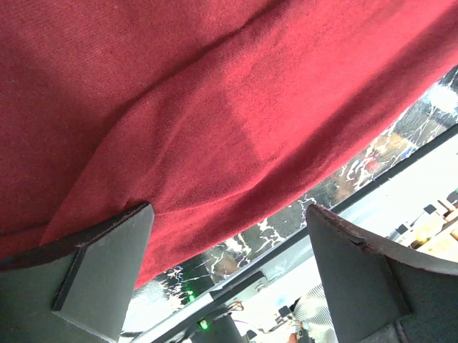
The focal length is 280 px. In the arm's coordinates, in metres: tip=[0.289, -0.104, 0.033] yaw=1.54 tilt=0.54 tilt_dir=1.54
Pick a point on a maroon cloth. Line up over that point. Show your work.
Maroon cloth: pixel (215, 107)
Where the gripper would land: (212, 190)
Gap right in the image ≈ 0.005 m
Gap up in the image ≈ 0.051 m
Image right, in the arm's axes = (cos(yaw), sin(yaw)) = (cos(1.54), sin(1.54)) = (0.031, 1.000)
Image up, in the arm's axes = (-sin(yaw), cos(yaw)) = (-1.000, 0.031)
Move = gap right × image right + gap up × image up = 0.005 × (0.031, 1.000) + 0.051 × (-1.000, 0.031) = (-0.051, 0.007) m
New position = tip + move = (0.289, -0.104) + (-0.051, 0.007) = (0.238, -0.097) m
Distance to move = √((-0.051)² + 0.007²) = 0.051 m
Already lined up (within 0.02 m)? 0.051 ≥ 0.02, so no
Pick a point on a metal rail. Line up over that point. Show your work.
Metal rail: pixel (270, 259)
Where the gripper would land: (212, 190)
Gap right in the image ≈ 0.081 m
Gap up in the image ≈ -0.212 m
Image right, in the arm's axes = (cos(yaw), sin(yaw)) = (cos(1.54), sin(1.54)) = (0.031, 1.000)
Image up, in the arm's axes = (-sin(yaw), cos(yaw)) = (-1.000, 0.031)
Move = gap right × image right + gap up × image up = 0.081 × (0.031, 1.000) + (-0.212) × (-1.000, 0.031) = (0.215, 0.074) m
New position = tip + move = (0.289, -0.104) + (0.215, 0.074) = (0.504, -0.030) m
Distance to move = √(0.215² + 0.074²) = 0.227 m
Already lined up (within 0.02 m)? 0.227 ≥ 0.02, so no
